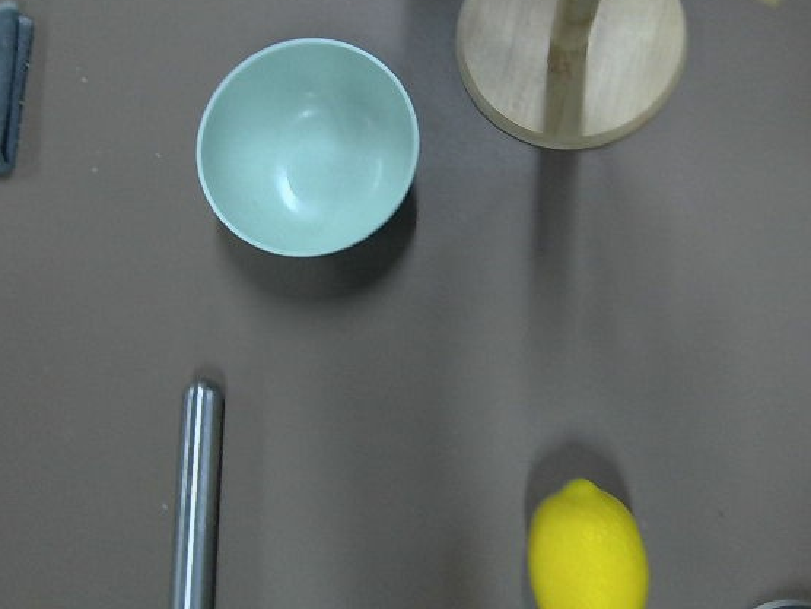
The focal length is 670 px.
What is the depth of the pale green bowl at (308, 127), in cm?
40.8
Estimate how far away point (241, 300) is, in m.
0.449
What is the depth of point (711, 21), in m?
0.446
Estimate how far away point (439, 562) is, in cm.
41.4
